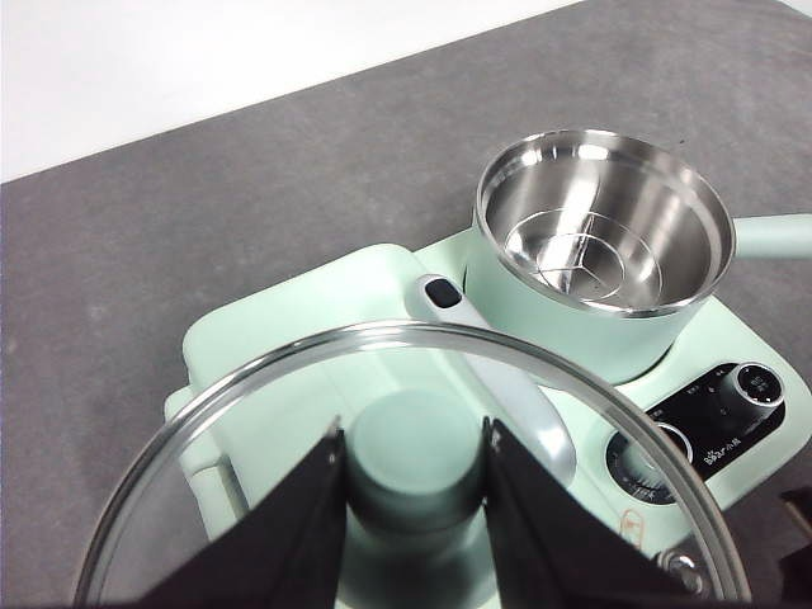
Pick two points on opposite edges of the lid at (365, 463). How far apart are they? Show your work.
True size ≈ 15.3 cm
Edge pixels: (136, 461), (689, 466)
Apparent size = √((689 - 136)² + (466 - 461)²) = 553 px
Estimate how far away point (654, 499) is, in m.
0.33
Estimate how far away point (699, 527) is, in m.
0.15
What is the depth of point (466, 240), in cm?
44.0
